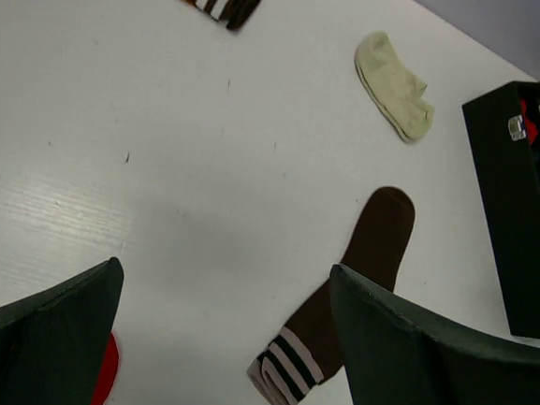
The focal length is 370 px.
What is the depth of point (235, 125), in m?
0.408
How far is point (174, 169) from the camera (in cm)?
37.6
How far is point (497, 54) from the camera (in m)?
0.604
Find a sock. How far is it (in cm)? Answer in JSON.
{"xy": [395, 89], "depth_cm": 48.9}
